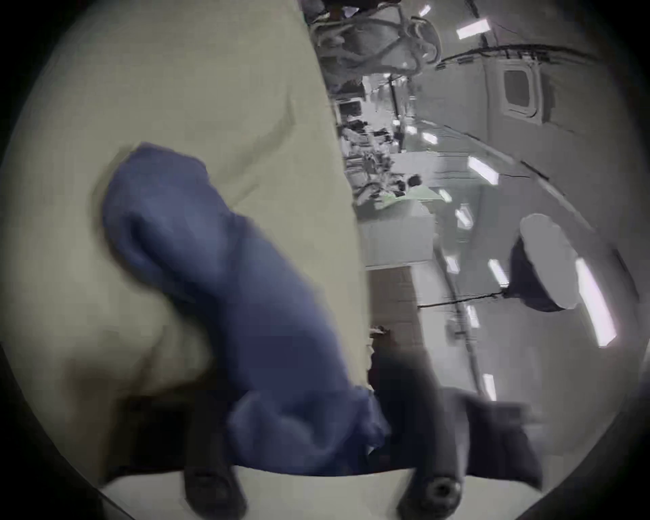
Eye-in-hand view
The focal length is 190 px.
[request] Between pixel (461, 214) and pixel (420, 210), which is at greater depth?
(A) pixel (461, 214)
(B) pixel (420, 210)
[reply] A
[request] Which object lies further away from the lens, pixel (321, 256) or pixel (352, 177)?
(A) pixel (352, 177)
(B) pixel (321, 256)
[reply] A
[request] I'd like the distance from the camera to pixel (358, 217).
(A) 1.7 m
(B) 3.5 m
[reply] B
